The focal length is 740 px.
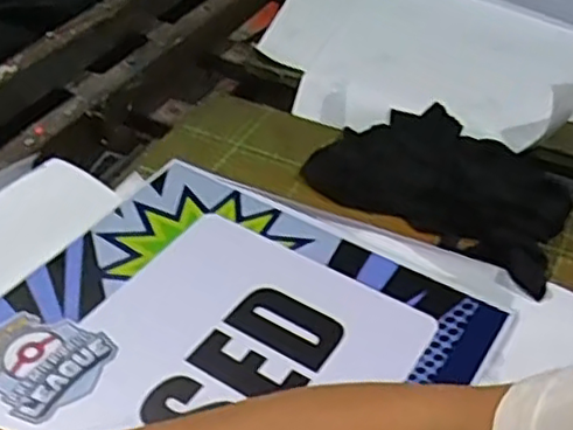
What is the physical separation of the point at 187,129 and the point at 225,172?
0.337 ft

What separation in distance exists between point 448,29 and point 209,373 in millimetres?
972

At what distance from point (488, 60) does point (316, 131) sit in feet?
2.040

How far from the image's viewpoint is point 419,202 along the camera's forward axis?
857 millimetres

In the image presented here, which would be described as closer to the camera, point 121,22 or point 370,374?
point 370,374

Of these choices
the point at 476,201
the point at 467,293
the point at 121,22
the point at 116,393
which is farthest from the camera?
the point at 121,22

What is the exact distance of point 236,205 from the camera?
848 millimetres

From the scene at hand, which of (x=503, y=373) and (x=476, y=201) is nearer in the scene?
(x=503, y=373)

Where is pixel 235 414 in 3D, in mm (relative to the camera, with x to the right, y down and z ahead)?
(-27, 105, 396)

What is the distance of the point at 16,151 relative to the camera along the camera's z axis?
85.8 cm

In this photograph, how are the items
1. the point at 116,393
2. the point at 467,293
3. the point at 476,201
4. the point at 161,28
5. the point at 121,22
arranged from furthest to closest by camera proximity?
the point at 161,28 → the point at 121,22 → the point at 476,201 → the point at 467,293 → the point at 116,393

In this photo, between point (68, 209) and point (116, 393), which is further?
point (68, 209)

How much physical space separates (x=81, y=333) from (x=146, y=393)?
0.313ft

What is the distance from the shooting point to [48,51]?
102.9cm

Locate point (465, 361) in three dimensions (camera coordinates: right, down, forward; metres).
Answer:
(0.166, 0.136, 0.701)

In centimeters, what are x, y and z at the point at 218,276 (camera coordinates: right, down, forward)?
(-6.9, 6.2, 75.6)

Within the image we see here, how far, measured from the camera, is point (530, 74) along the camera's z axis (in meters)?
1.437

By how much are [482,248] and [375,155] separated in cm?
18.6

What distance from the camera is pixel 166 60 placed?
1.126m

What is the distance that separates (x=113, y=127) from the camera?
0.939 m

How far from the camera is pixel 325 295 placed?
746mm

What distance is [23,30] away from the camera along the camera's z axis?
115.1cm

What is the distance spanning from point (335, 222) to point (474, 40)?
73.9 centimetres
